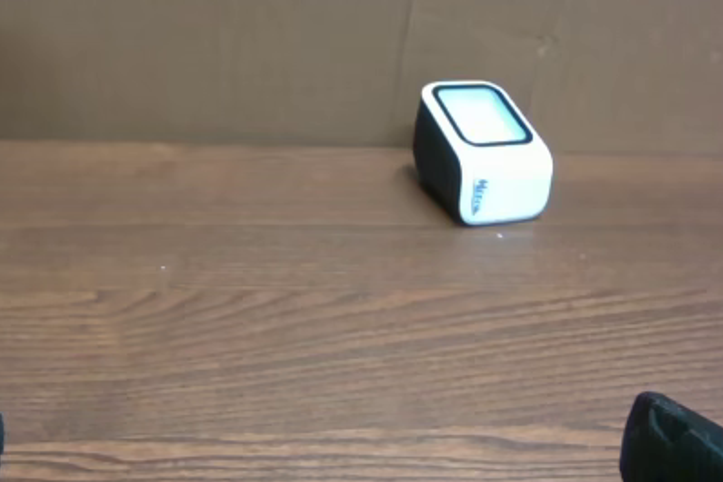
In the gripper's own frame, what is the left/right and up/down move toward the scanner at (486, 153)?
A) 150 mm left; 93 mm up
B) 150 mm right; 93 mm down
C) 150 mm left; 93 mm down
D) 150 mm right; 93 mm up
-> B
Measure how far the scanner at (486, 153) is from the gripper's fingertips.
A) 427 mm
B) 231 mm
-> A
